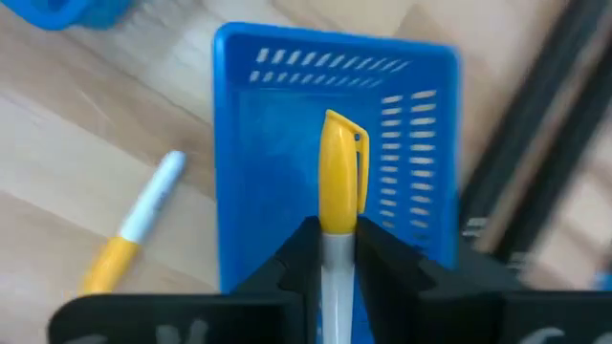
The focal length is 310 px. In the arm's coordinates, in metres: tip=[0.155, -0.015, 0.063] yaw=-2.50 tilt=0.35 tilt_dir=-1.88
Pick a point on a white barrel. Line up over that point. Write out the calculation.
White barrel: pixel (335, 244)
Going straight down, the gripper lands at: (337, 227)
Offset right in the image ≈ -0.005 m
Offset up in the image ≈ -0.002 m
Image right, in the arm's axes = (cos(yaw), sin(yaw)) = (cos(-2.50), sin(-2.50)) = (-0.801, -0.598)
Image up, in the arm's axes = (-sin(yaw), cos(yaw)) = (0.598, -0.801)
Move = offset right · image right + offset up · image up = -0.005 · (-0.801, -0.598) + (-0.002) · (0.598, -0.801) = (0.003, 0.005) m
New position = tip + move = (0.155, -0.015) + (0.003, 0.005) = (0.158, -0.010) m
Distance to move = √(0.003² + 0.005²) = 0.006 m
Lined up to begin with (within 0.02 m)? 0.006 < 0.02, so yes
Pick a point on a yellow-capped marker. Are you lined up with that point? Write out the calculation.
Yellow-capped marker: pixel (336, 181)
Going straight down, the gripper lands at: (337, 227)
Offset right in the image ≈ -0.004 m
Offset up in the image ≈ 0.018 m
Image right, in the arm's axes = (cos(yaw), sin(yaw)) = (cos(-2.50), sin(-2.50)) = (-0.801, -0.598)
Image up, in the arm's axes = (-sin(yaw), cos(yaw)) = (0.598, -0.801)
Move = offset right · image right + offset up · image up = -0.004 · (-0.801, -0.598) + 0.018 · (0.598, -0.801) = (0.014, -0.012) m
New position = tip + move = (0.155, -0.015) + (0.014, -0.012) = (0.169, -0.027) m
Distance to move = √(0.014² + (-0.012)²) = 0.018 m
Lined up (within 0.02 m)? 0.018 < 0.02, so yes
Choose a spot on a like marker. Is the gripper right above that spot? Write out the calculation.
Like marker: pixel (134, 234)
Going straight down, the gripper lands at: (337, 227)
Offset right in the image ≈ -0.083 m
Offset up in the image ≈ -0.022 m
Image right, in the arm's axes = (cos(yaw), sin(yaw)) = (cos(-2.50), sin(-2.50)) = (-0.801, -0.598)
Image up, in the arm's axes = (-sin(yaw), cos(yaw)) = (0.598, -0.801)
Move = offset right · image right + offset up · image up = -0.083 · (-0.801, -0.598) + (-0.022) · (0.598, -0.801) = (0.053, 0.067) m
New position = tip + move = (0.155, -0.015) + (0.053, 0.067) = (0.208, 0.052) m
Distance to move = √(0.053² + 0.067²) = 0.085 m
Lined up (within 0.02 m)? 0.085 ≥ 0.02, so no
